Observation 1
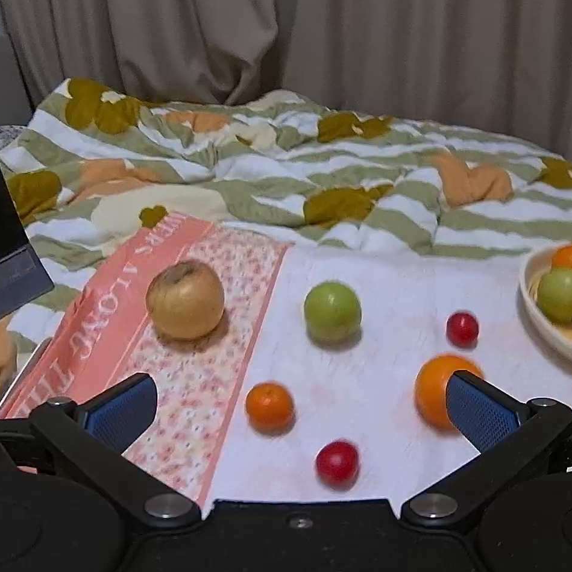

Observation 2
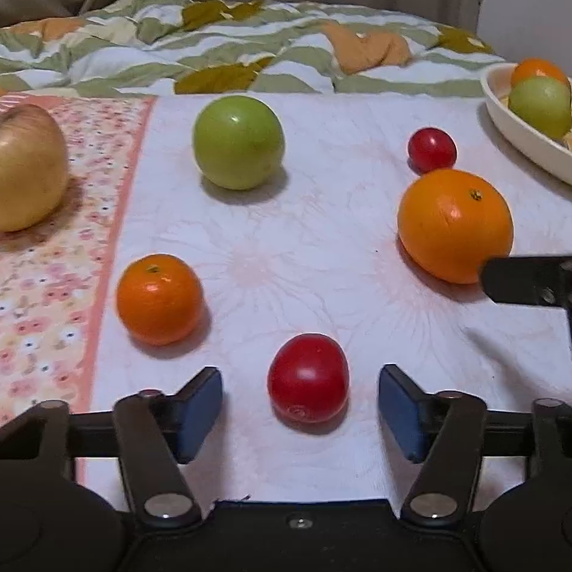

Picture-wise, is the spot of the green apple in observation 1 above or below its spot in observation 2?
below
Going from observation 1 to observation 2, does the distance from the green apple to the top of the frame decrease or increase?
decrease
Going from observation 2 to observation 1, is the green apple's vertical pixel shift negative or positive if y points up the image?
negative
